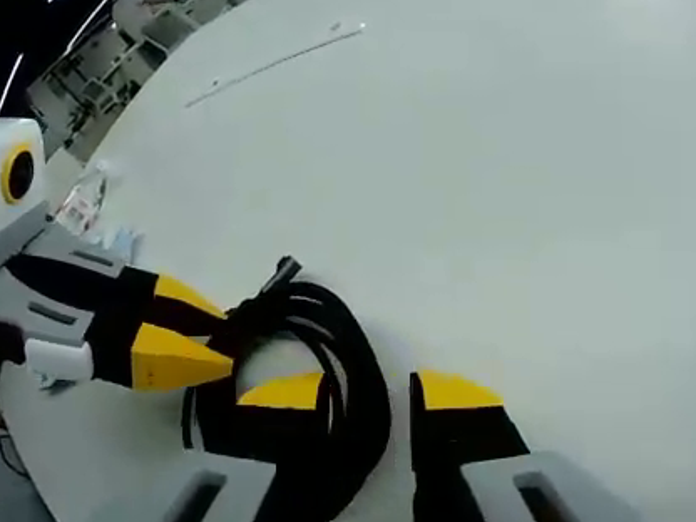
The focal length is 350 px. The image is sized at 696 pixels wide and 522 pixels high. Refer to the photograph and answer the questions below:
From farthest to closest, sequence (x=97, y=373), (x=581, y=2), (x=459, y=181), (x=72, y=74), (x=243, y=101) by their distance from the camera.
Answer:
(x=72, y=74), (x=243, y=101), (x=581, y=2), (x=459, y=181), (x=97, y=373)

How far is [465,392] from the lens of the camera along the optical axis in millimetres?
90

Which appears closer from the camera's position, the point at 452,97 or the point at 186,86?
the point at 452,97

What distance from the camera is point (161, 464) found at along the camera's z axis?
17.0 cm

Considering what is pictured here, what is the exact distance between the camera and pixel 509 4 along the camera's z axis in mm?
233

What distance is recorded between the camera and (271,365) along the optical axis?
171 mm

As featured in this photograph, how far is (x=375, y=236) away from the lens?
0.181 meters

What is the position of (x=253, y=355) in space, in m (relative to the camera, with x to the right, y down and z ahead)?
(-0.050, 0.051, 0.179)

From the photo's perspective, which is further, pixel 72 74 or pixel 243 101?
pixel 72 74

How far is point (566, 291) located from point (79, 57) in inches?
237.84

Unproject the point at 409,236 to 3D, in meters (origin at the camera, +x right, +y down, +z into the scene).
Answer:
(0.030, -0.012, 0.171)

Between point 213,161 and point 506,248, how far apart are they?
0.270 m

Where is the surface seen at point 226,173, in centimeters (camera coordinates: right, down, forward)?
(-10.4, -7.3, 28.3)

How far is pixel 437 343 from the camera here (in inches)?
5.53

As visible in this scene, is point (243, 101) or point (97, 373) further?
point (243, 101)

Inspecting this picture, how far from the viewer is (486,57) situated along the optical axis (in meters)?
0.210

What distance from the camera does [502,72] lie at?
0.641ft

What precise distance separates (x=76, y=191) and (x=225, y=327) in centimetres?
39.9

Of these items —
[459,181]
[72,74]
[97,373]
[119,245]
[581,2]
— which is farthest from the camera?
[72,74]

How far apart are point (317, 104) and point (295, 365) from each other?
0.688ft

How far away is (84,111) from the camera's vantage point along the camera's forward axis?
3750 mm

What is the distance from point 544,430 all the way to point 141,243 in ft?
1.123

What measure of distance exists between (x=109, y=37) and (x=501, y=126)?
222.11 inches
